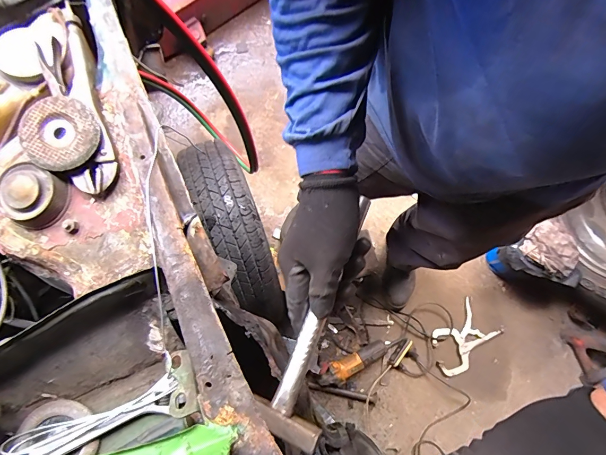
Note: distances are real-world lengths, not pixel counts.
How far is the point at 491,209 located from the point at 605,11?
1.236 feet

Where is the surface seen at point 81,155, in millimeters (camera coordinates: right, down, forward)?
(-241, -78, 374)

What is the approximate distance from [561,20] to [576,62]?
0.030 metres

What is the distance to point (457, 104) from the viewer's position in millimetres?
322

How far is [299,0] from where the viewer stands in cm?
32.8

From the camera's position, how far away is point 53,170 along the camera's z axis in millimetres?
371

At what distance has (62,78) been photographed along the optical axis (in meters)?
0.417

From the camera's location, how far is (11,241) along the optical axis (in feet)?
1.243

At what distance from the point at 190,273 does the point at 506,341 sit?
1302 millimetres

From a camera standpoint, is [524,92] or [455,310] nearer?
[524,92]

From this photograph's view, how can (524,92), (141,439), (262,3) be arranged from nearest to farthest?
(524,92)
(141,439)
(262,3)

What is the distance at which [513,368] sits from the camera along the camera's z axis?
1.222 metres

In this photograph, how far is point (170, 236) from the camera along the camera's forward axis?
34.4cm

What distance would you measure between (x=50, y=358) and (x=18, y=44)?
37.5 cm

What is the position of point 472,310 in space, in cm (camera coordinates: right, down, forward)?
(62.5, 31.1, 127.7)

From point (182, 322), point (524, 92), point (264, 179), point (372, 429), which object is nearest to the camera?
point (524, 92)

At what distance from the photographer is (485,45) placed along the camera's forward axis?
0.266 metres

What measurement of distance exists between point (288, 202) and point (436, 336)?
0.757 meters

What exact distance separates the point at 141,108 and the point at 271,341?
33.6cm

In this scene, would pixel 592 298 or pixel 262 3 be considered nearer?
pixel 592 298

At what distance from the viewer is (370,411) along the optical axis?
119.8cm

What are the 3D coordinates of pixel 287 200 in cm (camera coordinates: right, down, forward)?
(-6.4, -10.5, 140.8)
